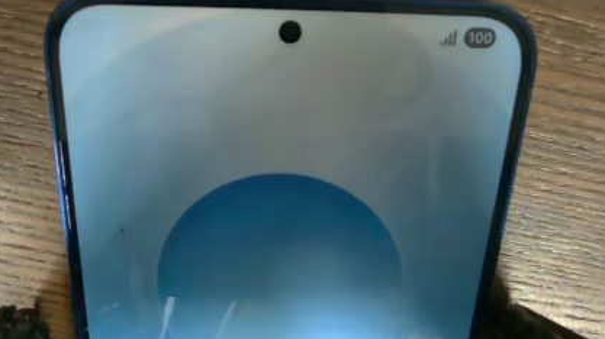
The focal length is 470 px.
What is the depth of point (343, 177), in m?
0.078
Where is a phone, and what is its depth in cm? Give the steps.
Pixel: (289, 128)
Opposite edges: (63, 208), (505, 208)
Apparent span = 505 − 63 = 442 px
Real span ≈ 7.6 cm
Distance from the camera = focal length × real span ÷ apparent span = 470 × 7.6 ÷ 442 = 8.1 cm
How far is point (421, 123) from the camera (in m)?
0.075
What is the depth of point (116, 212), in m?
0.081
